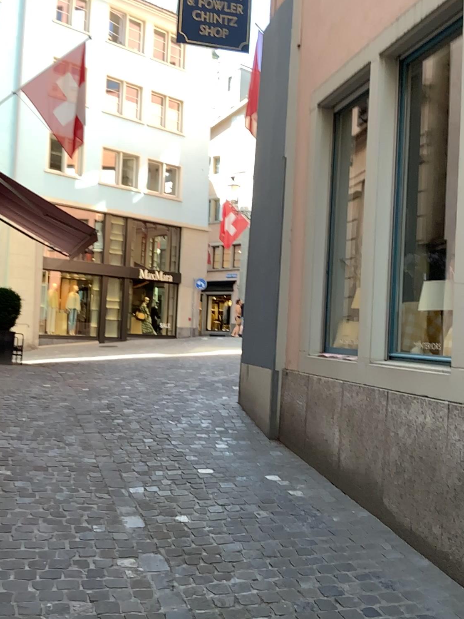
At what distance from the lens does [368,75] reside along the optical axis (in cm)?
458

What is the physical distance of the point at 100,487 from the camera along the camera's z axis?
417 cm

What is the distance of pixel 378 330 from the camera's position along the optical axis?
14.3 ft

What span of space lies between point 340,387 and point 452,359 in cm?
125

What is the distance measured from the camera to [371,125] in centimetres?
444

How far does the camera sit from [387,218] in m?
4.36

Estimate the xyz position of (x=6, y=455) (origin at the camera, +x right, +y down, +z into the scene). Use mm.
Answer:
(-1538, 998, 4538)

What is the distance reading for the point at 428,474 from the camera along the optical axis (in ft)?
11.6

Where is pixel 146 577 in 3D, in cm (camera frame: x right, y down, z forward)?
(-39, 122, 303)

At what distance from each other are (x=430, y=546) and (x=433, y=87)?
9.53 feet

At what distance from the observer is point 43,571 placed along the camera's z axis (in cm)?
298

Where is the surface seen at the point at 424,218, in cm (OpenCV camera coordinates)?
(132, -62, 457)

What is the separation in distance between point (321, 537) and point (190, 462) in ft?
4.83

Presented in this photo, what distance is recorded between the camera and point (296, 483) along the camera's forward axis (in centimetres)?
452

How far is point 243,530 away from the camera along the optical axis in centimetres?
367
